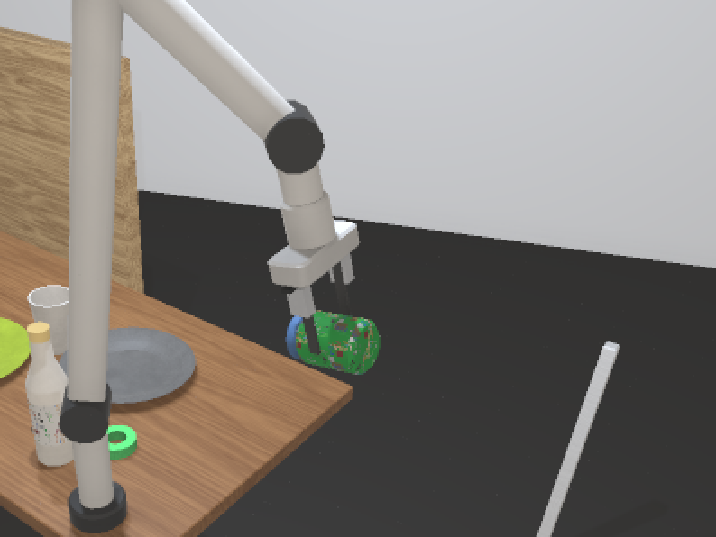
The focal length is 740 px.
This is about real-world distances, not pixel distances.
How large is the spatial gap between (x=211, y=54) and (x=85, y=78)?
123 mm

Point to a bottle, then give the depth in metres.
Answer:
[45, 397], 1.016 metres

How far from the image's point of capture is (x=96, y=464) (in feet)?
3.052

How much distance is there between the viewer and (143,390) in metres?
1.262

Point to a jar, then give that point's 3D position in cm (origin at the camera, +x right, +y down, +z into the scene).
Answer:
[336,343], at (-2.6, 9.1, 90.0)

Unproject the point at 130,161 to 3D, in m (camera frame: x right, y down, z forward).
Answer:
(-0.663, -0.311, 2.174)

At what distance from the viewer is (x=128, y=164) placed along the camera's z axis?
2.171m

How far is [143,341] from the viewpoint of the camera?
4.551 ft

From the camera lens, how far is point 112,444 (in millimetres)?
1106

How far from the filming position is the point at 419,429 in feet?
8.995

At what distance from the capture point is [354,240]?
0.909 meters

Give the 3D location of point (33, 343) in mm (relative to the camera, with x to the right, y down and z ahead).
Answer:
(-450, 102, 993)

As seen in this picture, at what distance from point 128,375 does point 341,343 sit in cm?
56.8

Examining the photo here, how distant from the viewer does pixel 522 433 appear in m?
2.792
